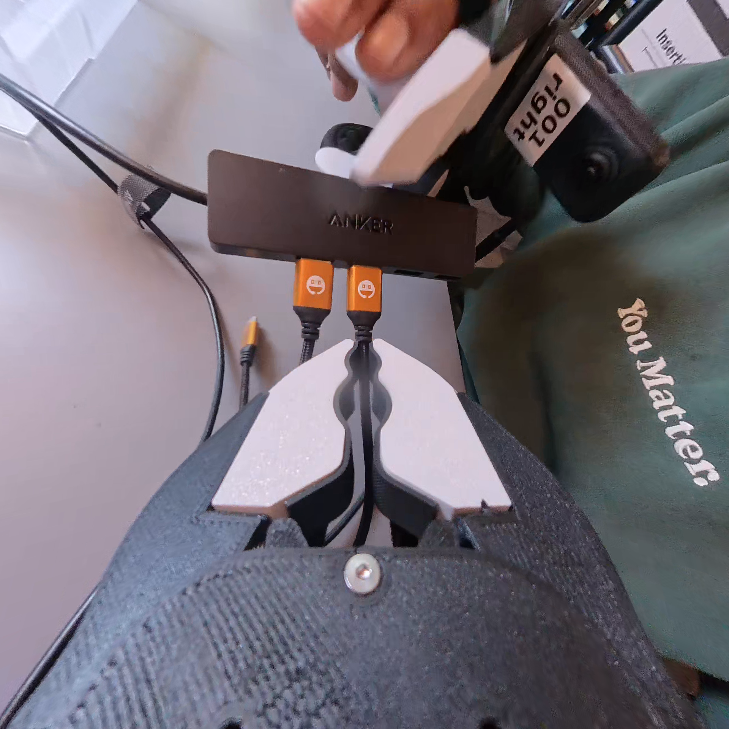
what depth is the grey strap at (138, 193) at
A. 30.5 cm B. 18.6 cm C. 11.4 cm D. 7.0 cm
B.
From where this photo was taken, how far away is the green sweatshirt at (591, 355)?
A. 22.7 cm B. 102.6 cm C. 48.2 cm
A.
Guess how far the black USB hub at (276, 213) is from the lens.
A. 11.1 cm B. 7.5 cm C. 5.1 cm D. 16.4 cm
A.
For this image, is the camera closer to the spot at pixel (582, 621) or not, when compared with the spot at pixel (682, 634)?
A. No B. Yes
B.
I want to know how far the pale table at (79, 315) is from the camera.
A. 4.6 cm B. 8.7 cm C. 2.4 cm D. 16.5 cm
D.
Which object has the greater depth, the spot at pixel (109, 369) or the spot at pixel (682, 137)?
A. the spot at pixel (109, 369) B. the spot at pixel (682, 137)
B.
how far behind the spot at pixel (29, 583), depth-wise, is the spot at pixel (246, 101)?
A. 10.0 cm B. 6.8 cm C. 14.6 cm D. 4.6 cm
C.
